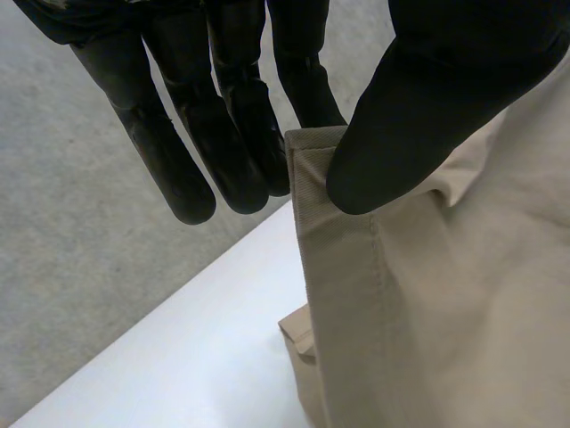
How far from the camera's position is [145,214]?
0.630 metres

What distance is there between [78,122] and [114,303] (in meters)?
0.314

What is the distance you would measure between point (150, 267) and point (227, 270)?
14.4cm

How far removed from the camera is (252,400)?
387mm

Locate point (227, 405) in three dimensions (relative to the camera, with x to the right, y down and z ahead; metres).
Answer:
(-0.067, 0.216, 0.398)

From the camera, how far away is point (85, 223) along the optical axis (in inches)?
23.00

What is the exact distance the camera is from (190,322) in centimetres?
56.2

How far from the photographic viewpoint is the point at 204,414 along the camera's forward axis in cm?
40.3

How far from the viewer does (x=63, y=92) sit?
21.74 inches

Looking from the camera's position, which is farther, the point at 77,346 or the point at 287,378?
the point at 77,346

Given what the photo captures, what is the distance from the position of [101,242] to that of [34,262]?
100 mm

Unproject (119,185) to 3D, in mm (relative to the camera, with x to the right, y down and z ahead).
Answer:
(-288, -55, 604)

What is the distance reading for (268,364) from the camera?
415mm

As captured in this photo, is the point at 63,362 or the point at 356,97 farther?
the point at 356,97

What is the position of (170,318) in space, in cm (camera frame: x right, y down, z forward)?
(-19.8, 17.4, 59.7)

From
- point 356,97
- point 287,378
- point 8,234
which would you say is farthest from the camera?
point 356,97

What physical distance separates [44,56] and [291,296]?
52.6 centimetres

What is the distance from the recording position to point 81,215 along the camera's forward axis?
22.84 inches

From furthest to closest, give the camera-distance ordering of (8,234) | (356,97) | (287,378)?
1. (356,97)
2. (8,234)
3. (287,378)

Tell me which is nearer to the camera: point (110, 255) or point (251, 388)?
point (251, 388)

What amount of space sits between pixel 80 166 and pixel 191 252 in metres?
0.242

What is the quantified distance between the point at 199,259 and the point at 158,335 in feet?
0.543

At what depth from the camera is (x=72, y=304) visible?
585 mm
